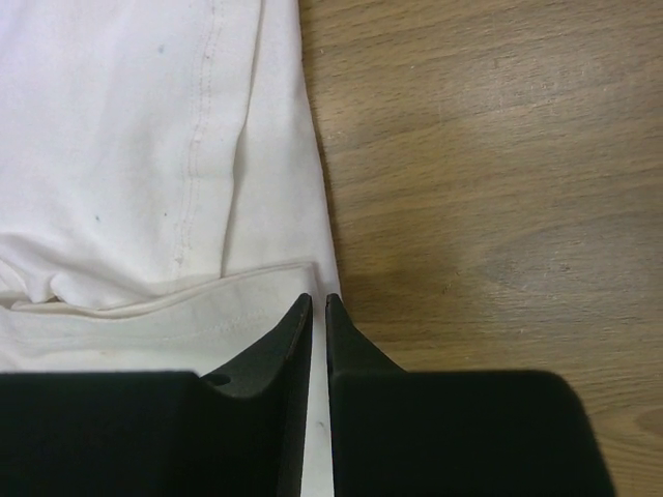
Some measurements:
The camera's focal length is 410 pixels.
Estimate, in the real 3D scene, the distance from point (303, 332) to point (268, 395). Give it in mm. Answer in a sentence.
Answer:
The straight-line distance between point (303, 332) and point (268, 395) is 52 millimeters.
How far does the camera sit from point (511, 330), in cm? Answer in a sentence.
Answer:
In this image, the depth of point (511, 330) is roughly 15.5 centimeters.
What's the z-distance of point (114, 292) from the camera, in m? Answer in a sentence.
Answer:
Point (114, 292) has a depth from the camera of 0.172 meters.
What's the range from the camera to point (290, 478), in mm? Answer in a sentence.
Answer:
Point (290, 478) appears at a camera distance of 87 millimeters.
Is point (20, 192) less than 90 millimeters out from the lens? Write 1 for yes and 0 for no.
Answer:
0
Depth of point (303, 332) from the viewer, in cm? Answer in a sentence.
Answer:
The camera sees point (303, 332) at a depth of 11.6 centimeters.
